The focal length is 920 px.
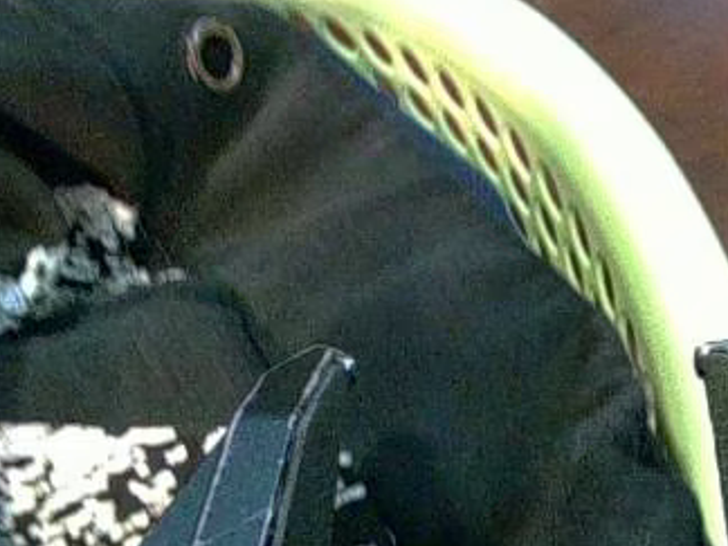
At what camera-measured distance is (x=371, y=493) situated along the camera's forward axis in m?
0.13

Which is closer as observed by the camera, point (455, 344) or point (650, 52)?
point (455, 344)

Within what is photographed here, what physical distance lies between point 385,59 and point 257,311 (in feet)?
0.22

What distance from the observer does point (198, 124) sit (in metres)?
0.15

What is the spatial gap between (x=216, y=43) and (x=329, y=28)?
6.1 centimetres

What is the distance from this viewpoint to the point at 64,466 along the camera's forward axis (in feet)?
0.38

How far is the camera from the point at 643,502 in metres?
0.11

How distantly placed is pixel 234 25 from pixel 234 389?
2.42 inches

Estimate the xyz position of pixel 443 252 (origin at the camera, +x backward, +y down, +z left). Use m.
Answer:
(-0.141, -0.003, -0.012)

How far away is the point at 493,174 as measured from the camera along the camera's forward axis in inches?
6.45

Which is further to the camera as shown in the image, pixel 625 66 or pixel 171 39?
pixel 625 66

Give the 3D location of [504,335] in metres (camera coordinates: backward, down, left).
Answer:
(-0.133, 0.009, -0.020)

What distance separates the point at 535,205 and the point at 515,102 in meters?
0.02

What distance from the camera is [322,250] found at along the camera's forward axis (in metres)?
0.14

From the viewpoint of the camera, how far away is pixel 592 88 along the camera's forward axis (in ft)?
0.46

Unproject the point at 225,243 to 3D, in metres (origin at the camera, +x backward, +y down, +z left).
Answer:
(-0.148, -0.005, 0.021)

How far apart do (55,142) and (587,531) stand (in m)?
0.09

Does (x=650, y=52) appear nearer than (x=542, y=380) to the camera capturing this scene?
No

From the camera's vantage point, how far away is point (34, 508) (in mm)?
115

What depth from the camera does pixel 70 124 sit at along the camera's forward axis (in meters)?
0.14
